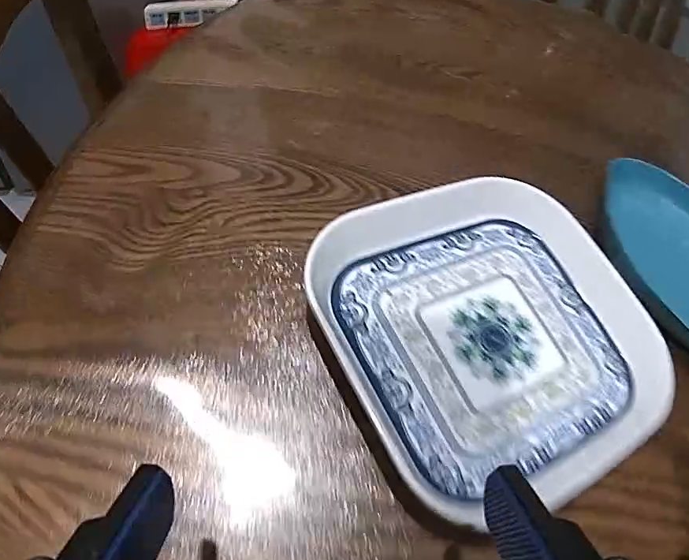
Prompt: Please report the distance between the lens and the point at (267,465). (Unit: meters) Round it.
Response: 0.17 meters

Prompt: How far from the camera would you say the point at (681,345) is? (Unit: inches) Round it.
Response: 9 inches

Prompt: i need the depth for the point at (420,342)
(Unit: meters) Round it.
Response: 0.20 meters

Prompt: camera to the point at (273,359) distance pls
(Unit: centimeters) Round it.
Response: 19 centimeters

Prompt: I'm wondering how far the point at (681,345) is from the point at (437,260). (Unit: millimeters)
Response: 152 millimeters

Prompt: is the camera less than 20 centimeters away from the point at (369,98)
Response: No

